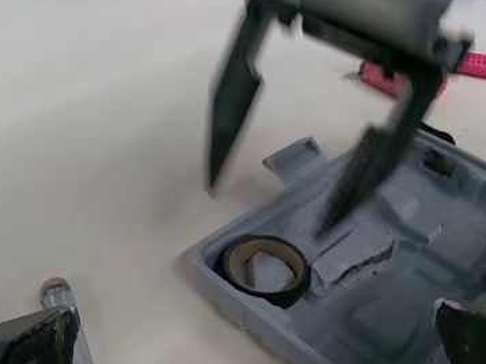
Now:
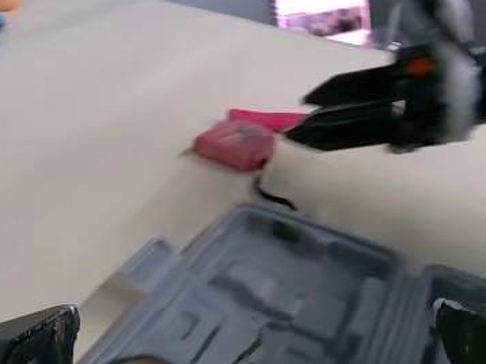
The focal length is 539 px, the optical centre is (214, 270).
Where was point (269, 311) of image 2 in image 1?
[405, 230]
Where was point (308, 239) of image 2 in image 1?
[463, 173]
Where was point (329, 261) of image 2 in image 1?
[480, 199]
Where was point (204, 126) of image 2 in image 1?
hidden
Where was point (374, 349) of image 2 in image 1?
out of view
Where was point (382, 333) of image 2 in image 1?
out of view
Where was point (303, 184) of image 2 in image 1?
[469, 124]
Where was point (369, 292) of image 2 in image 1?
out of view
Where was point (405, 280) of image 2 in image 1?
out of view
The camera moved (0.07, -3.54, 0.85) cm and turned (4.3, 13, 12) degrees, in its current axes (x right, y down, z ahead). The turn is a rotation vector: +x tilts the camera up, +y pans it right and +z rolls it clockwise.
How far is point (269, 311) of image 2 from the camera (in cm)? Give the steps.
In image 1: (405, 230)
Lens distortion: small
With the camera's turn undone = (405, 230) rotated by (-4.3, -13, -12) degrees = (268, 247)
Disparity in y = 247 - 311 = -64 px
Pixels from centre = 247 - 270 = -23 px
Depth = (focal length * move down - pixels from centre * move ahead) / disparity = (539 * (-3.54) - (-23) * 0.85) / (-64) = (-1908.06 - (-19.55)) / (-64) = -1888.51 / (-64) = 29.5 cm
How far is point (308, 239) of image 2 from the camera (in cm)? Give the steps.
In image 1: (463, 173)
Lens distortion: small
With the camera's turn undone = (463, 173) rotated by (-4.3, -13, -12) degrees = (306, 186)
Disparity in y = 186 - 239 = -53 px
Pixels from centre = 186 - 270 = -84 px
Depth = (focal length * move down - pixels from centre * move ahead) / disparity = (539 * (-3.54) - (-84) * 0.85) / (-53) = (-1908.06 - (-71.4)) / (-53) = -1836.66 / (-53) = 34.7 cm
